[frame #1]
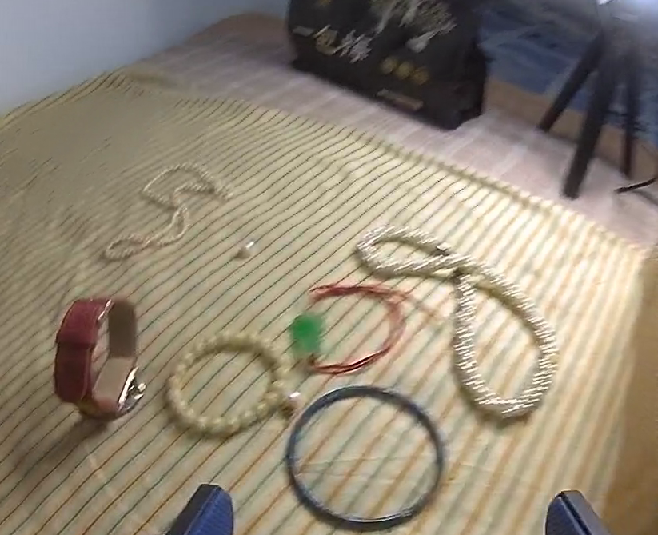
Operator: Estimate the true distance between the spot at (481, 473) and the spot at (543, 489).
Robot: About 3.1 cm, straight-line.
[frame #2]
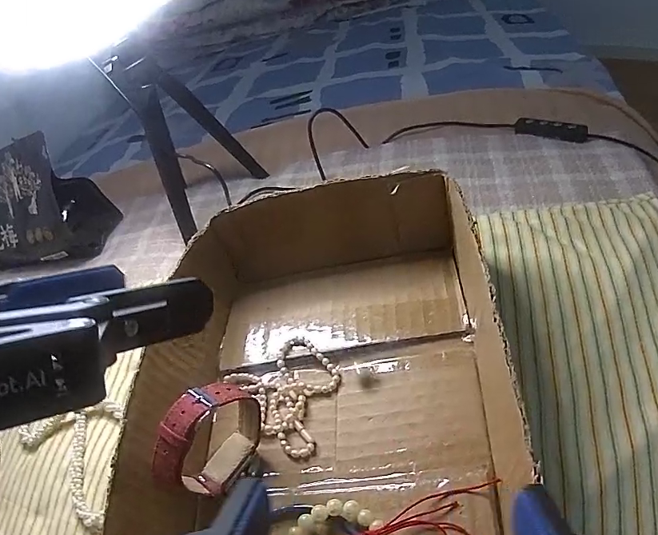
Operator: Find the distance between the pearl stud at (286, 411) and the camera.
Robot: Estimated at 26.6 cm.
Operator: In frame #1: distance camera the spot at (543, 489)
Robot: Depth: 19.4 cm.
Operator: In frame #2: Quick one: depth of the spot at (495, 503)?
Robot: The camera is 19.2 cm from the spot at (495, 503).
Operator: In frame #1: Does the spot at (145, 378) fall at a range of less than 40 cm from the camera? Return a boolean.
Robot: true
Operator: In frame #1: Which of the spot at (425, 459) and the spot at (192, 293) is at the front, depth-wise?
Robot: The spot at (425, 459), by the look of it.
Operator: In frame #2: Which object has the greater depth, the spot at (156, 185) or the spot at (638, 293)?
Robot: The spot at (156, 185) is the more distant one.
